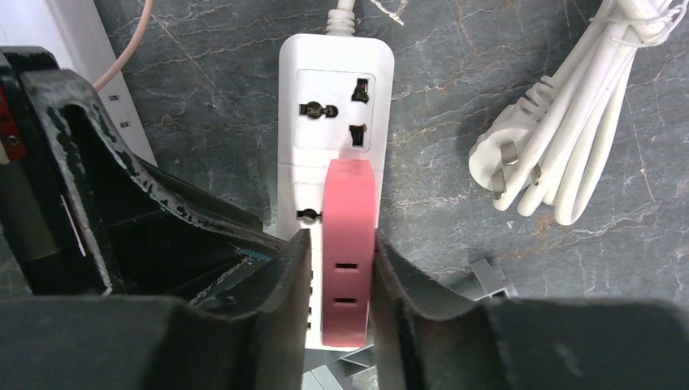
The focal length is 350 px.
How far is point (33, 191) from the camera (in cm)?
8.1
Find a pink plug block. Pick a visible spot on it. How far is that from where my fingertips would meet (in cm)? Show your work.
Where the fingertips would meet: pixel (338, 235), depth ≈ 15.0 cm
Pink plug block: pixel (348, 217), depth ≈ 11.3 cm
Forward = object depth − fingertip depth = 11.3 − 15.0 = -3.7 cm
Right of the fingertips ≈ 0.3 cm
Down from the fingertips ≈ -1.0 cm
Straight-line distance = √(forward² + right² + down²) = √((-3.7)² + 0.3² + (-1.0)²) = 3.8 cm
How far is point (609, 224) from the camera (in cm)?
19.6
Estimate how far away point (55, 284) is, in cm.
8.6
